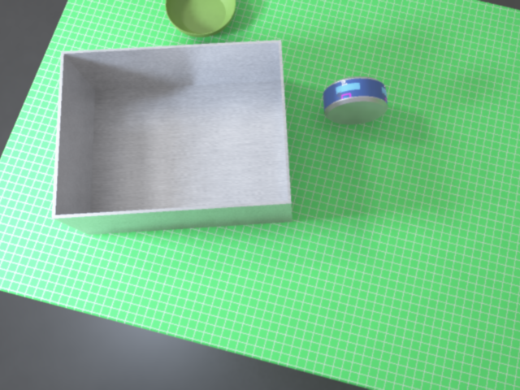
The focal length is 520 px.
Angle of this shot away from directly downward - 15°
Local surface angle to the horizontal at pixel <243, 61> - 90°
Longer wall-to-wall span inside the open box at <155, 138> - 265mm
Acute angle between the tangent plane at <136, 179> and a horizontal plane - 0°
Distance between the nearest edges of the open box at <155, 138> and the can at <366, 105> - 52mm
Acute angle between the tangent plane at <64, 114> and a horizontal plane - 89°
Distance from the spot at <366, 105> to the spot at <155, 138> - 295mm
